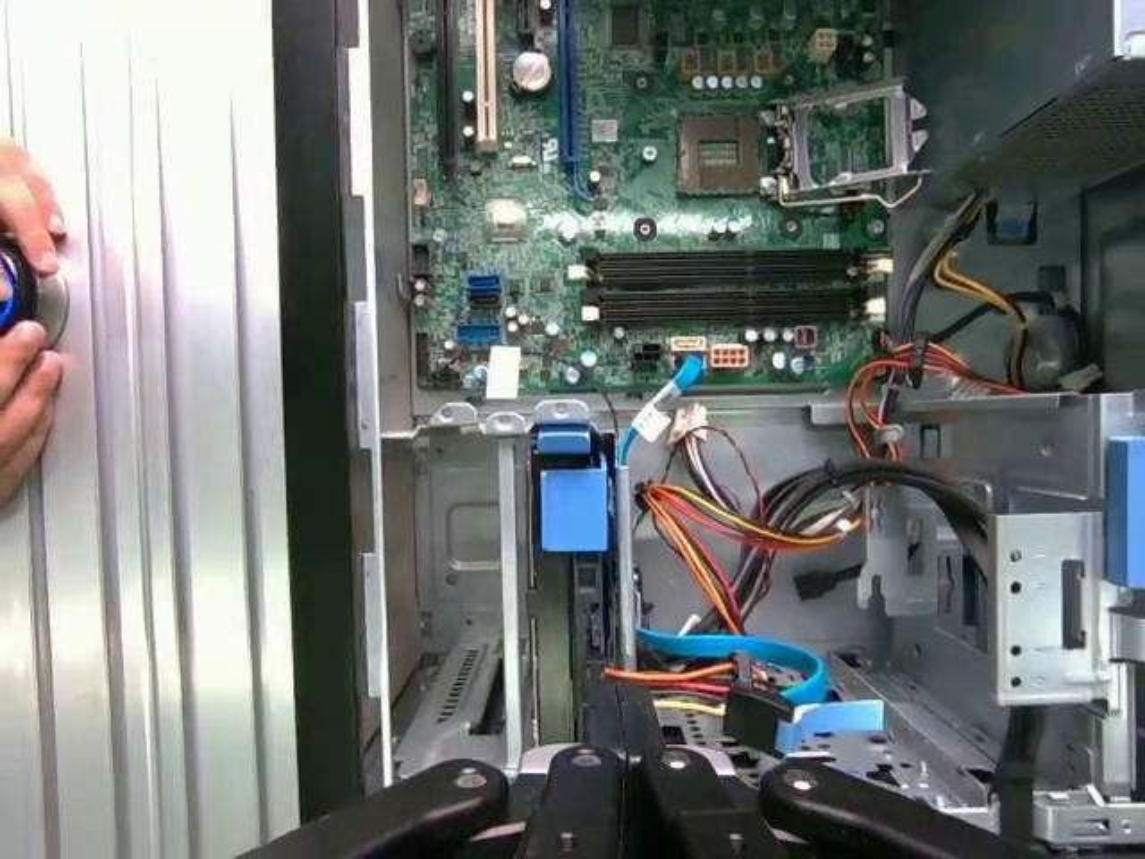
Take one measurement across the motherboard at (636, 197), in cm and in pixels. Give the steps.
Physical size ~ 23.2 cm
Opposite edges: (410, 197), (879, 197)
Size in the image = 879 - 410 = 469 px
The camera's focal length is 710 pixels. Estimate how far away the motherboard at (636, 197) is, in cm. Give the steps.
Depth = focal length * physical size / size in the image = 710 * 23.2 / 469 = 35.1 cm
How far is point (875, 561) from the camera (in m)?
0.322
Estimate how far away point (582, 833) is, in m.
0.090
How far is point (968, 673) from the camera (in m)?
0.298
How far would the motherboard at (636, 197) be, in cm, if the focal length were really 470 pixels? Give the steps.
Depth = focal length * physical size / size in the image = 470 * 23.2 / 469 = 23.2 cm
